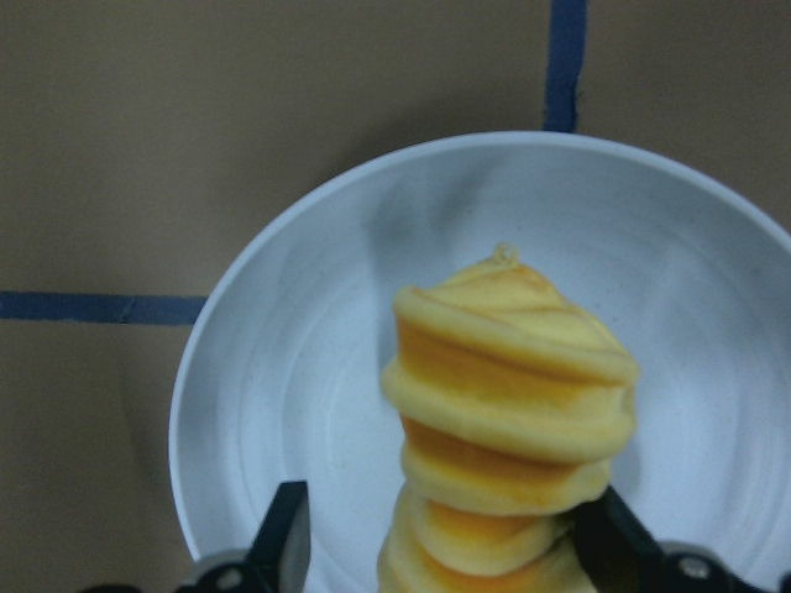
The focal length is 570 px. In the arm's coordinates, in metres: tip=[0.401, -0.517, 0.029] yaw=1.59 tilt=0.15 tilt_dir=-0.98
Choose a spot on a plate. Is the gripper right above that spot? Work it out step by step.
Plate: pixel (680, 264)
Going straight down, the gripper lands at: (441, 507)
Error right in the picture: about 0.067 m
Error up in the picture: about 0.065 m
Picture right, in the arm's axes = (cos(yaw), sin(yaw)) = (cos(1.59), sin(1.59)) = (-0.019, 1.000)
Picture up, in the arm's axes = (-sin(yaw), cos(yaw)) = (-1.000, -0.019)
Move = error right * picture right + error up * picture up = 0.067 * (-0.019, 1.000) + 0.065 * (-1.000, -0.019) = (-0.066, 0.066) m
Goal = tip + move = (0.401, -0.517) + (-0.066, 0.066) = (0.335, -0.451) m
Length of the move = sqrt((-0.066)^2 + 0.066^2) = 0.093 m
Lined up (within 0.02 m)? 0.093 >= 0.02, so no
